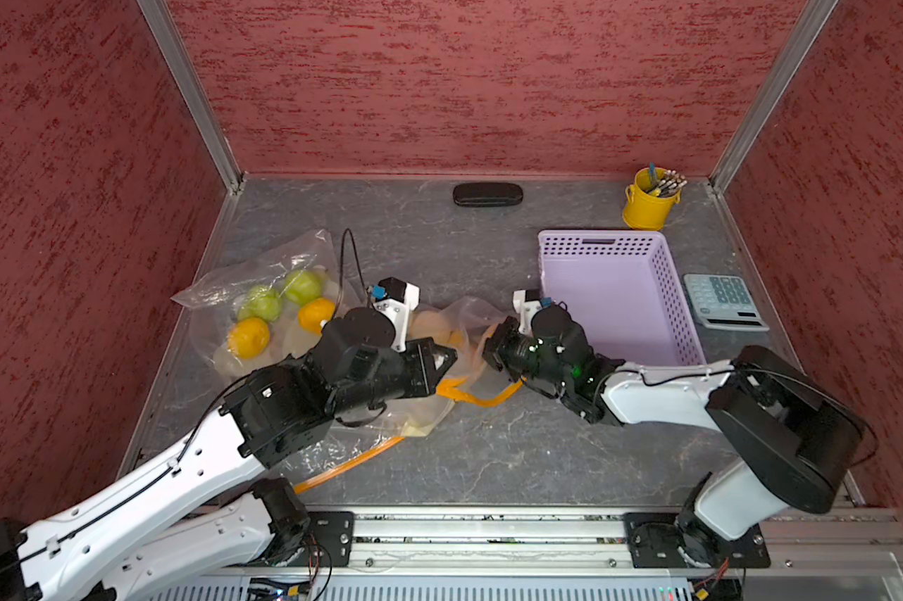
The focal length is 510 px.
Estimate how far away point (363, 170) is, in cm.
125.8
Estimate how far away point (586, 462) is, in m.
0.830
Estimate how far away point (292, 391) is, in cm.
50.6
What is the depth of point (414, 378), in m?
0.600
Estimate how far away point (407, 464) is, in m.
0.824
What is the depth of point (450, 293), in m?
1.032
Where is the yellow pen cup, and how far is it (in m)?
(648, 203), 1.075 m
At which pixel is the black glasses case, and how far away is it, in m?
(472, 192), 1.185 m
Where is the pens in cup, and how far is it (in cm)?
(663, 182), 99.7 cm
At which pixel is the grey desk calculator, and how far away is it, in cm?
(720, 302), 100.0 cm
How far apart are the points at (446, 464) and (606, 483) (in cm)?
25.7
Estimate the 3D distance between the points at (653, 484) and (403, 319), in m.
0.513
